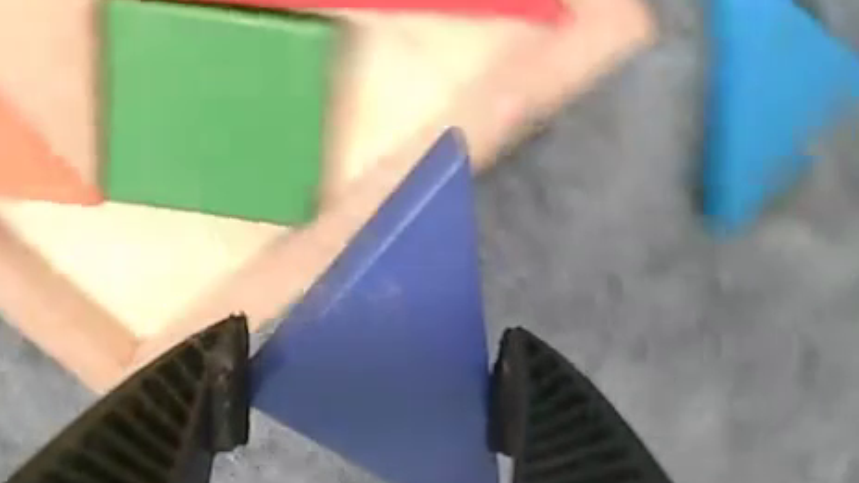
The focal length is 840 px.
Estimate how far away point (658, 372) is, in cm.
17.6
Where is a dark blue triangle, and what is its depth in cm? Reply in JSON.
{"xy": [393, 345], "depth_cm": 11.8}
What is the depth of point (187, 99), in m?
0.14
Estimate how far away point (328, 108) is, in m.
0.14
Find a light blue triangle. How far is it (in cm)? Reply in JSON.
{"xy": [765, 86], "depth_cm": 13.9}
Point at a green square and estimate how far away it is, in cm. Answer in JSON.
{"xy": [219, 102], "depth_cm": 14.0}
